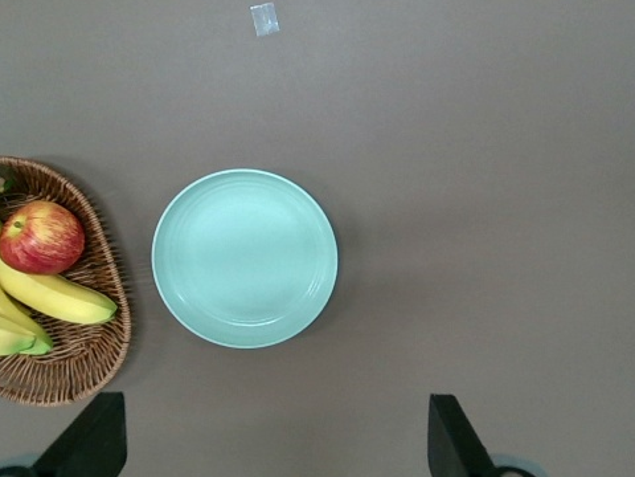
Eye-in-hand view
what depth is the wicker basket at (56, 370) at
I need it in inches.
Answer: 22.9
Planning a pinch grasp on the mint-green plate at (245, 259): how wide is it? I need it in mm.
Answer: 199
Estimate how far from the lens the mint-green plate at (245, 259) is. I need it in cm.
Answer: 56.5
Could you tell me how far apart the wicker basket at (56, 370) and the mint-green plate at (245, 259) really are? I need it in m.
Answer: 0.254
